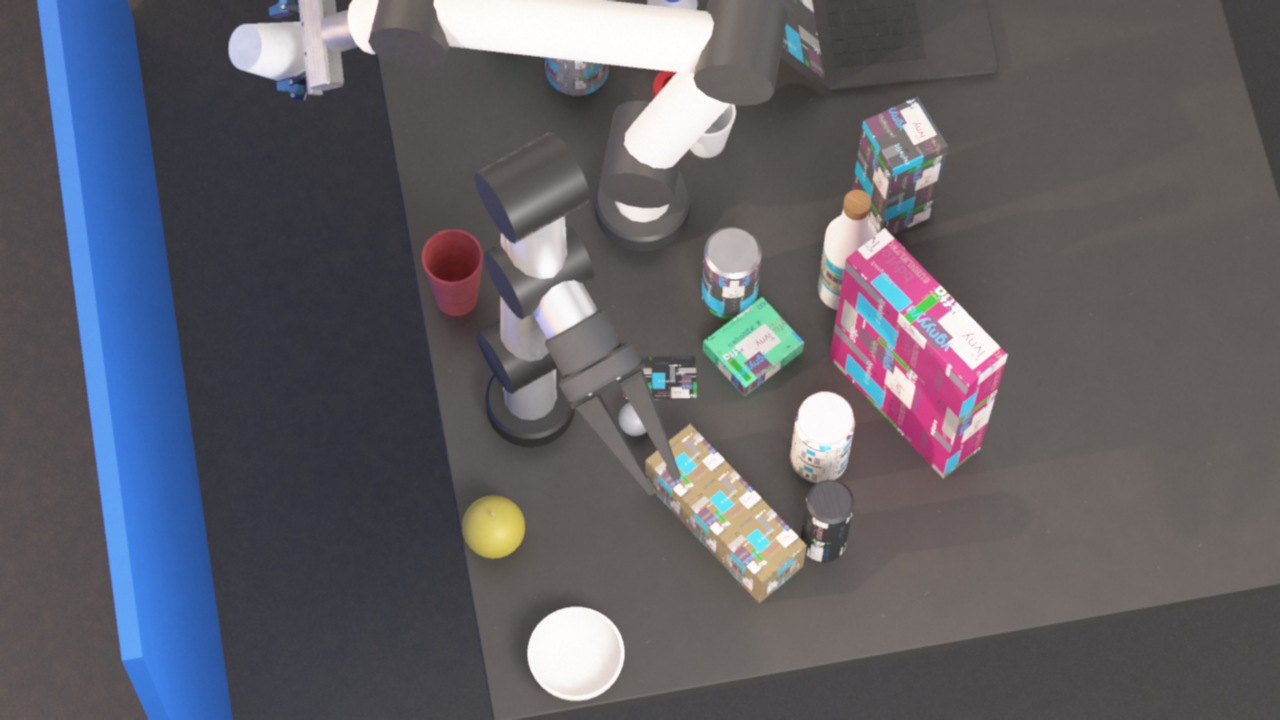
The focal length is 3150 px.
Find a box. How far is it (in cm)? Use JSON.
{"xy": [900, 165], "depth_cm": 360.8}
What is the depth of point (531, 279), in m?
3.209
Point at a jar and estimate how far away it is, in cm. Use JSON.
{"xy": [822, 437], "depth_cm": 353.4}
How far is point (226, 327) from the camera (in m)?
4.523
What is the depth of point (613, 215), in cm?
374.7
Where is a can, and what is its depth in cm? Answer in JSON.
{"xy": [827, 520], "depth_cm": 349.2}
